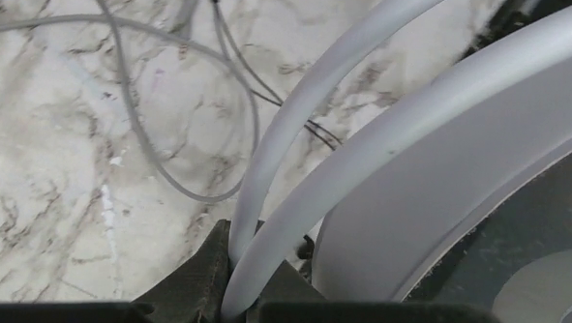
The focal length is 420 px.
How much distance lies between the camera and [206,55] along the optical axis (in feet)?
1.029

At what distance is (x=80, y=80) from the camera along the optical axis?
280mm

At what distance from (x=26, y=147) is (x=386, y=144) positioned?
0.910 feet

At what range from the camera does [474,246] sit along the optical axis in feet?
1.409

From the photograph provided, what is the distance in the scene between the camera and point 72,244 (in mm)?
288

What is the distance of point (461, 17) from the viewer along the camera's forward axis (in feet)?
1.336

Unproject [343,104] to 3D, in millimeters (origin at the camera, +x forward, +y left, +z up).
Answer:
(365, -48, 48)

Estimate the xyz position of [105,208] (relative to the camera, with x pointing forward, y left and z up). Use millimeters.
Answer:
(295, 131, -34)

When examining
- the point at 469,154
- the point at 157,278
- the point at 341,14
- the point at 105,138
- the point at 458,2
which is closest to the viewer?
the point at 469,154

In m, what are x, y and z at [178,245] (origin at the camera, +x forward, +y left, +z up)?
(0.319, 0.084, -0.065)

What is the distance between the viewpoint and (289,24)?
338 millimetres

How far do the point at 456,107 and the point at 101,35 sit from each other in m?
0.277

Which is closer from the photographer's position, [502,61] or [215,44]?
[502,61]

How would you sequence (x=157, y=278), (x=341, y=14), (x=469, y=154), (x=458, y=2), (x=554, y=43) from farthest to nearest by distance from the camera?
(x=458, y=2), (x=341, y=14), (x=157, y=278), (x=469, y=154), (x=554, y=43)

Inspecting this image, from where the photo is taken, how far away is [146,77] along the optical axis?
29.8 cm

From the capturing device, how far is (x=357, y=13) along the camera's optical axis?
36.2 centimetres

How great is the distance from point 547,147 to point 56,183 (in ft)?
0.950

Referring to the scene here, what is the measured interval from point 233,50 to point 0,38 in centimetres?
15.6

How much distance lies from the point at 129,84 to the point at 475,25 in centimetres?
32.7

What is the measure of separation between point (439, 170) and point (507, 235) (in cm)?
40.1

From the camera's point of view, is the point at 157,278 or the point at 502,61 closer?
the point at 502,61

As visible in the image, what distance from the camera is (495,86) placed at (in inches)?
2.55
